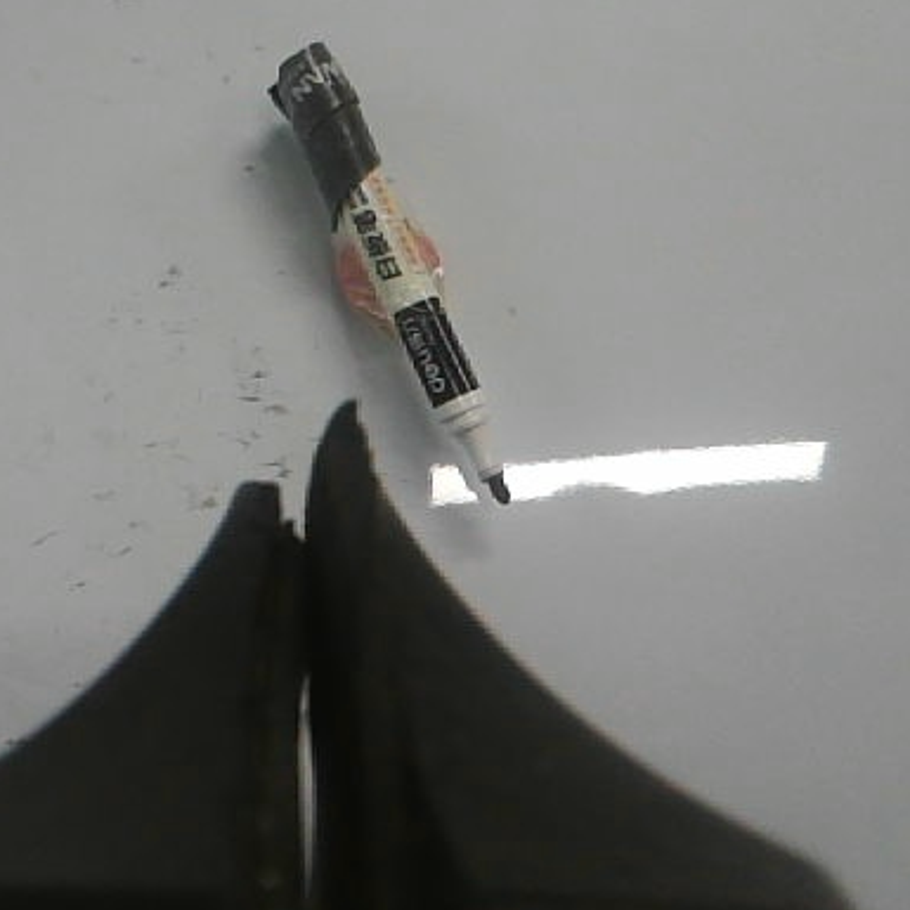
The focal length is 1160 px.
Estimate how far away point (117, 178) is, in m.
0.35
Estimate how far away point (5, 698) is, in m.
0.32
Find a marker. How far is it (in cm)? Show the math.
Pixel: (388, 261)
Edge pixels: (284, 63), (507, 501)
Apparent size = sqrt((507 - 284)^2 + (501 - 63)^2) = 492 px
True size ≈ 13.7 cm
Depth = focal length * true size / apparent size = 1160 * 13.7 / 492 = 32.3 cm
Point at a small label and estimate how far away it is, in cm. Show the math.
Pixel: (440, 362)
Edge pixels: (414, 306), (456, 396)
Apparent size = sqrt((456 - 414)^2 + (396 - 306)^2) = 99 px
True size ≈ 2.7 cm
Depth = focal length * true size / apparent size = 1160 * 2.7 / 99 = 31.6 cm
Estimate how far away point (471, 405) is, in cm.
31.2
